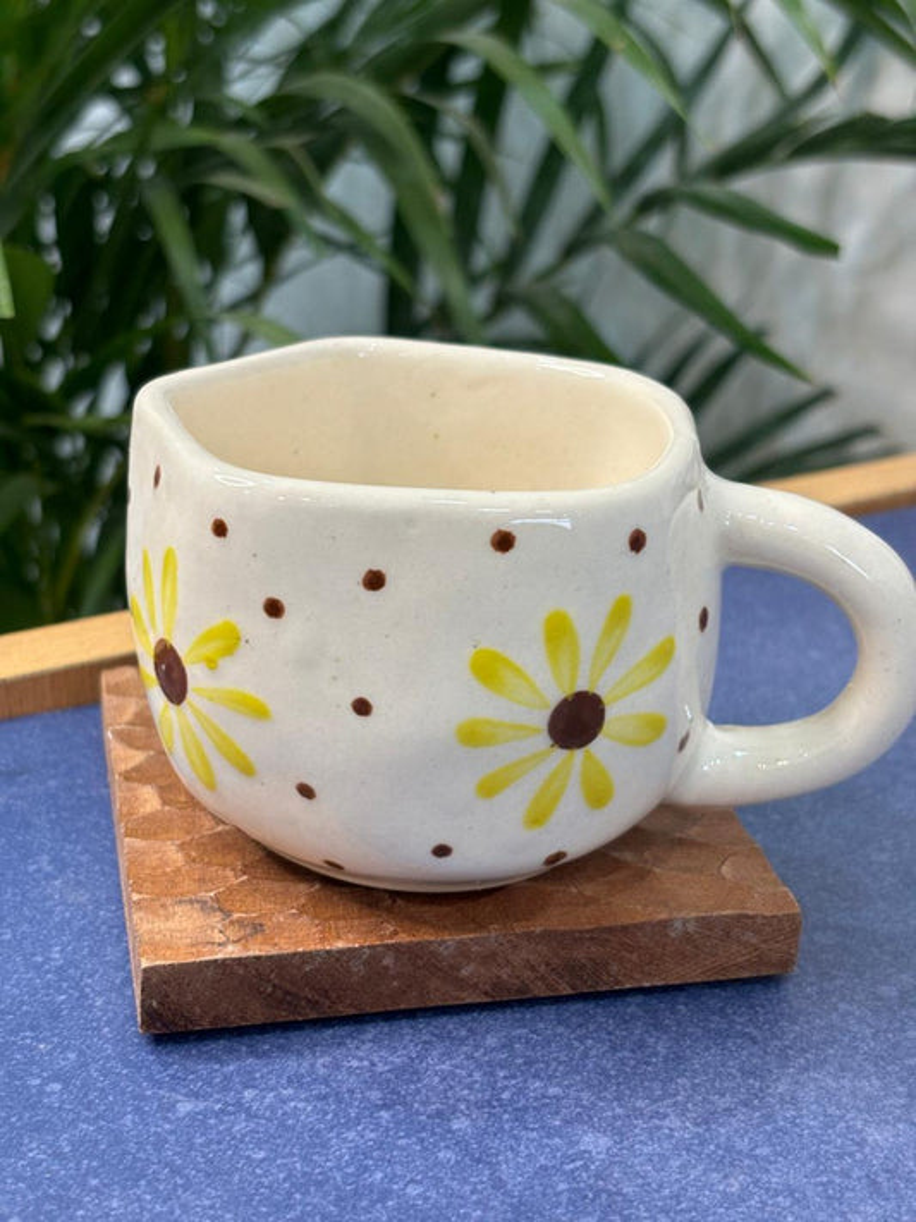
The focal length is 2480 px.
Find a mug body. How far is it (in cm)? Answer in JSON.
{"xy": [421, 602], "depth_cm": 35.4}
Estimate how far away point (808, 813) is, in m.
0.450
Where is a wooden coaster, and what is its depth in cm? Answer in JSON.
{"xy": [411, 940], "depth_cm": 38.1}
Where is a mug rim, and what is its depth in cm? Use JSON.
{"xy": [396, 495], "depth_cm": 35.1}
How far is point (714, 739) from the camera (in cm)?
39.3
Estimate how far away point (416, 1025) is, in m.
0.387
